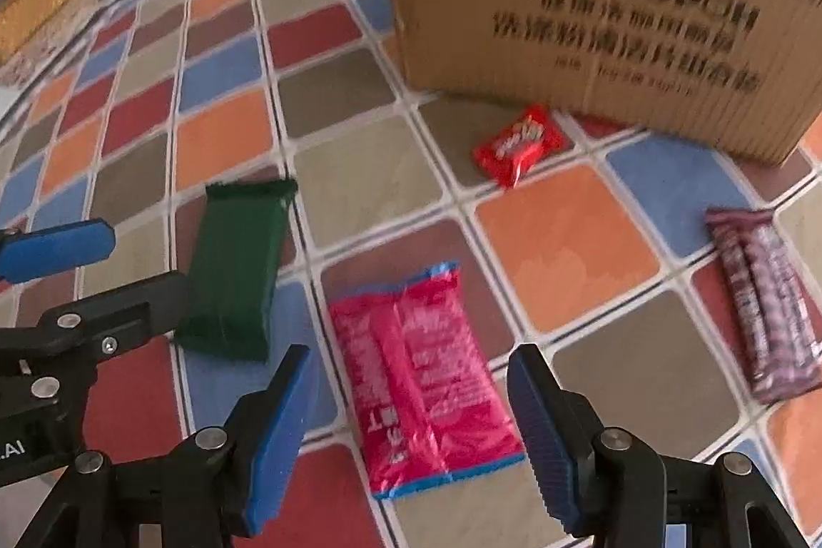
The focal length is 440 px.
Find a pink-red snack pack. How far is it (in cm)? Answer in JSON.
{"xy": [432, 415], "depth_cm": 14.3}
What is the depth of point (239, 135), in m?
0.250
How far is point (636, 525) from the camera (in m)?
0.052
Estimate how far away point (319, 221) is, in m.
0.208
